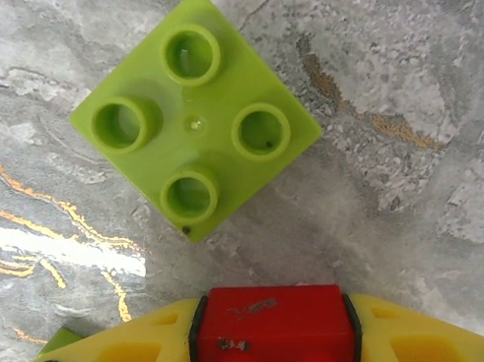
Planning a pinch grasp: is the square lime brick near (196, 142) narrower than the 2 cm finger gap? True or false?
false
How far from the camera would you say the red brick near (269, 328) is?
7.8 cm
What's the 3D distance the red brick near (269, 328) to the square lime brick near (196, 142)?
4.1 cm
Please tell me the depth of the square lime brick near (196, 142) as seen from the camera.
6.6 cm
